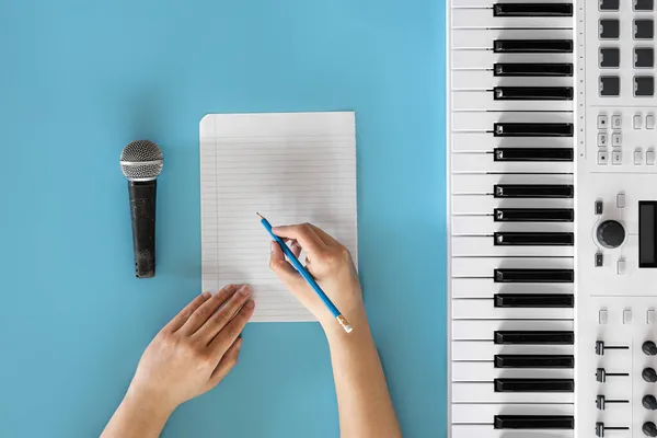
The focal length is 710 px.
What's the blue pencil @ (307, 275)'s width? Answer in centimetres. 0.8 cm
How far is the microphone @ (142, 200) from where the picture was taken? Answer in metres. 0.866 m
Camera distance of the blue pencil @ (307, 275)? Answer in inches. 32.9 in
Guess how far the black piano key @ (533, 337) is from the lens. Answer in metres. 0.837 m
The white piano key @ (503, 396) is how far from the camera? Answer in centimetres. 84.5 cm
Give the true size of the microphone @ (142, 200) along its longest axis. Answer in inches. 6.5 in
